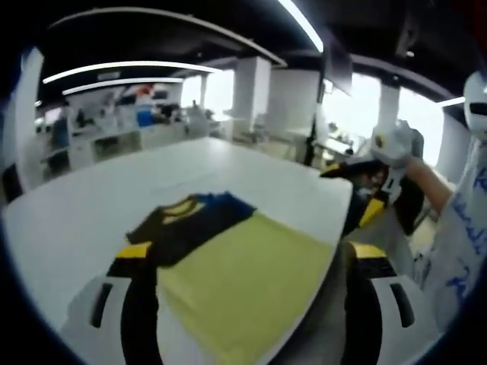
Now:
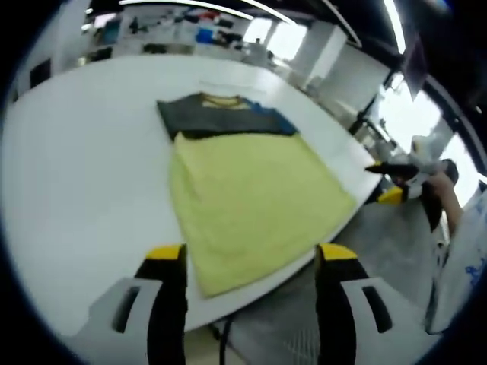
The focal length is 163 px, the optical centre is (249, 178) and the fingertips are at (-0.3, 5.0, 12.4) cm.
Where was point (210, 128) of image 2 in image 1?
[180, 251]
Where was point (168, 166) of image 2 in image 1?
[166, 306]
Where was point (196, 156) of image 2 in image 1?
[180, 283]
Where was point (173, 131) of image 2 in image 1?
[153, 269]
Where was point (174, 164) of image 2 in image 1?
[168, 300]
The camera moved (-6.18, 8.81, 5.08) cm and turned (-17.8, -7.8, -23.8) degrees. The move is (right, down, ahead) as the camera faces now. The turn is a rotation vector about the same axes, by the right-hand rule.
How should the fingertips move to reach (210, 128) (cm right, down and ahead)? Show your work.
Match in image 1: (180, 251)
Lens distortion: too large to triangulate
Estimated depth ≈ 29.3 cm
Right of the camera ≈ -7.5 cm
Down from the camera ≈ -9.3 cm
Offset = (right, down, depth) − fingertips = (-7.5, -9.3, 29.3) − (-0.3, 5.0, 12.4) = (-7.2, -14.3, 16.9) cm
Is that point where the fingertips would close? no
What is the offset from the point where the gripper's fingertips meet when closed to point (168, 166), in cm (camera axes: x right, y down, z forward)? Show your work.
Match in image 1: (166, 306)
Lens distortion: too large to triangulate
Estimated depth ≈ 21.8 cm
Right of the camera ≈ -11.9 cm
Down from the camera ≈ -1.6 cm
Offset = (right, down, depth) − fingertips = (-11.9, -1.6, 21.8) − (-0.3, 5.0, 12.4) = (-11.6, -6.6, 9.4) cm
Is that point where the fingertips would close? no
